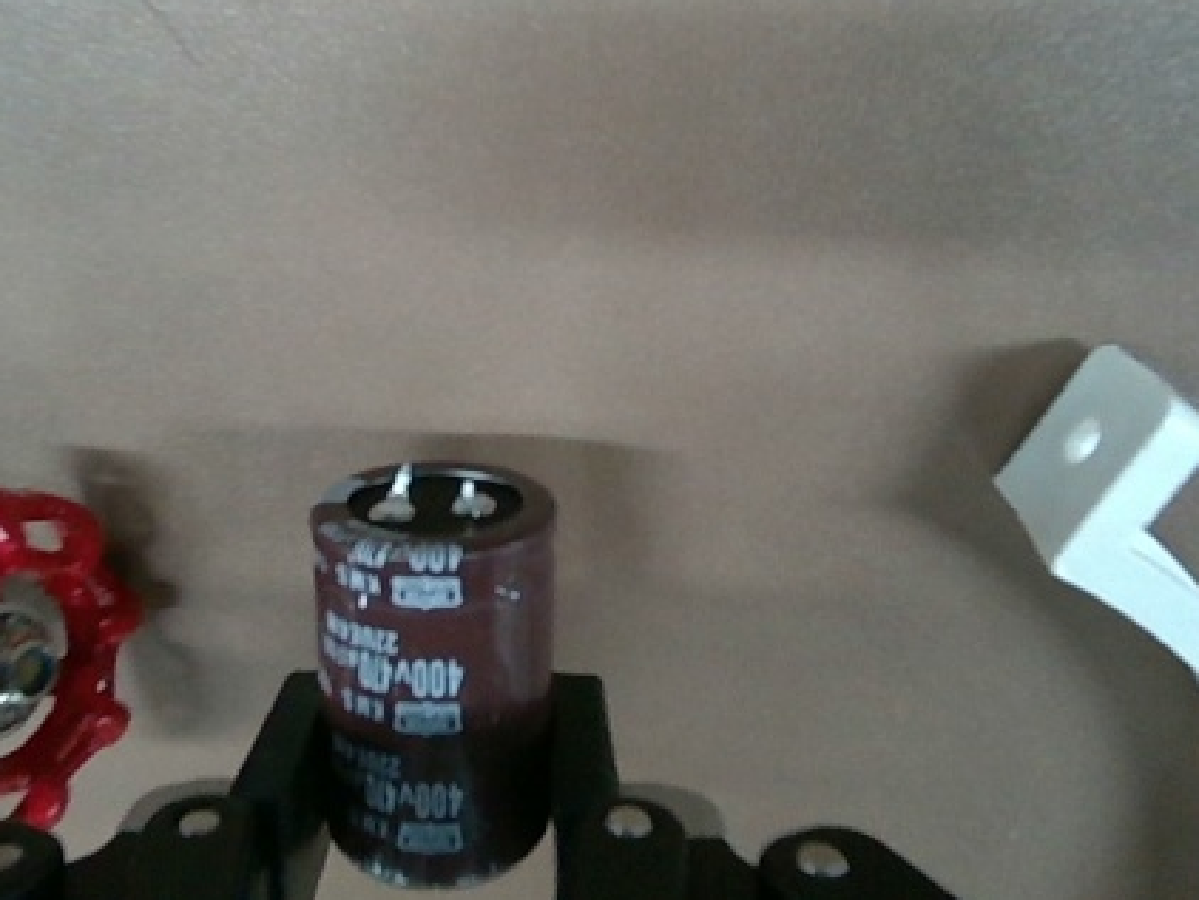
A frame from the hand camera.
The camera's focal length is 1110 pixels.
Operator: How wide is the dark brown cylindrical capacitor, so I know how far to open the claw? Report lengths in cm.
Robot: The true width of the dark brown cylindrical capacitor is 2.7 centimeters.
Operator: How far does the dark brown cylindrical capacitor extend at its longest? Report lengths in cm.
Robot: The real-world length of the dark brown cylindrical capacitor comes to approximately 5.1 centimeters.
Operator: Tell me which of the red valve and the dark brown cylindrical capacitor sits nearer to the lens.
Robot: Looking at the red valve and the dark brown cylindrical capacitor, what sits nearer the lens is the dark brown cylindrical capacitor.
